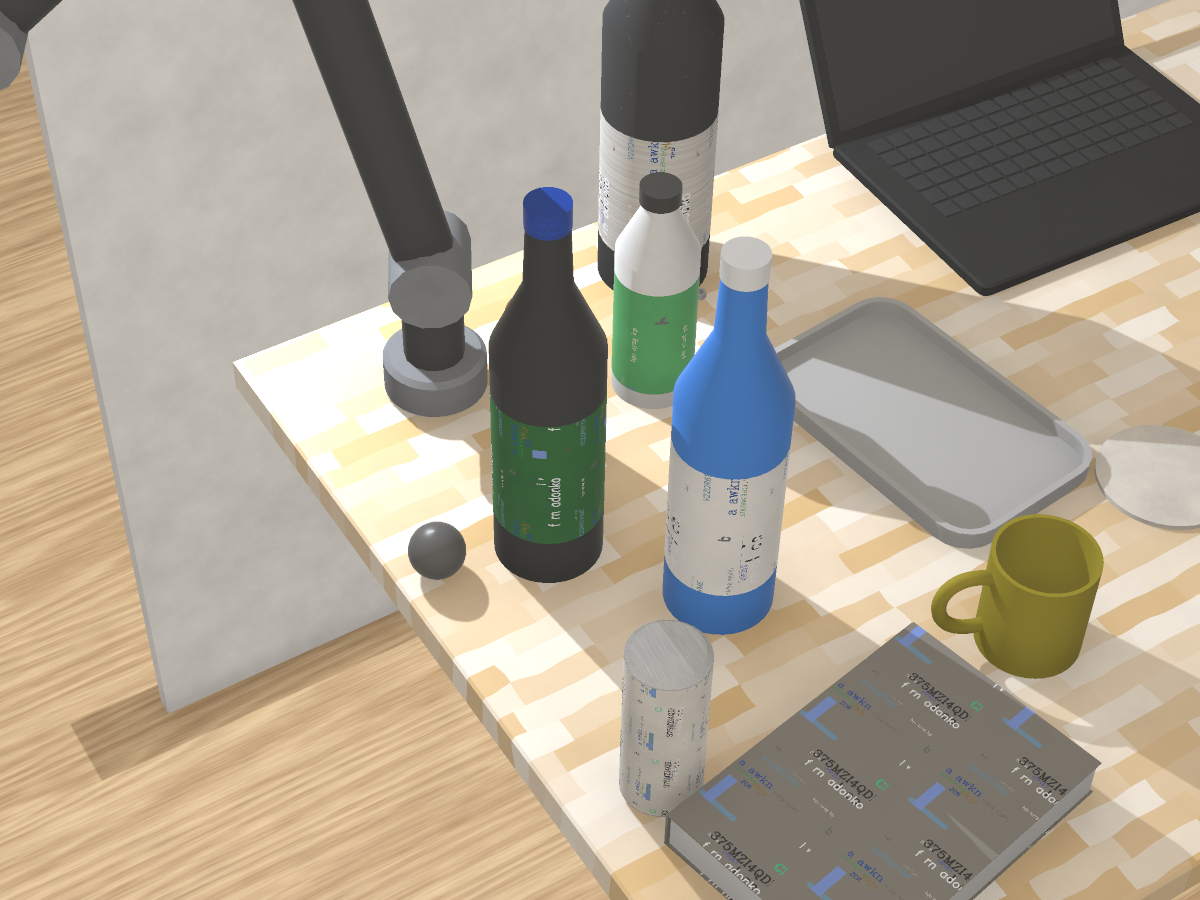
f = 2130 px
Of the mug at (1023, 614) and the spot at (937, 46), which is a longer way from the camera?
spot at (937, 46)
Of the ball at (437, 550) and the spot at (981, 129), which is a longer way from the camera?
spot at (981, 129)
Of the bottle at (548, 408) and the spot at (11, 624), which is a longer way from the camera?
spot at (11, 624)
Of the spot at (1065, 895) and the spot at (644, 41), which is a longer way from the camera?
spot at (644, 41)
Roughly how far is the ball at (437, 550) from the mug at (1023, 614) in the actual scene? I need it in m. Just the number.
0.39
